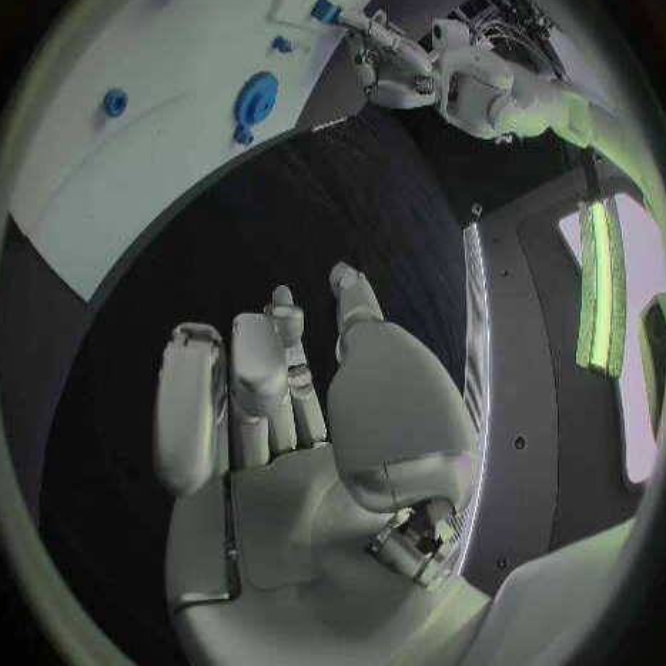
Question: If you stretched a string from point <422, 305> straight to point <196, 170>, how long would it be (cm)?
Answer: Close to 128.9 centimeters.

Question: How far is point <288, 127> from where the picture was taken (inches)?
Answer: Approximately 10.3 inches.

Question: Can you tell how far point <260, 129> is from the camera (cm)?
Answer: Looks like 20.1 centimeters.

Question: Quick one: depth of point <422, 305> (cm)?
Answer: About 120.0 centimeters.

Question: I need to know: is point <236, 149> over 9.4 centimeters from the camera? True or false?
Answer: True.

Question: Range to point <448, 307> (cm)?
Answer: That's 151.7 centimeters.

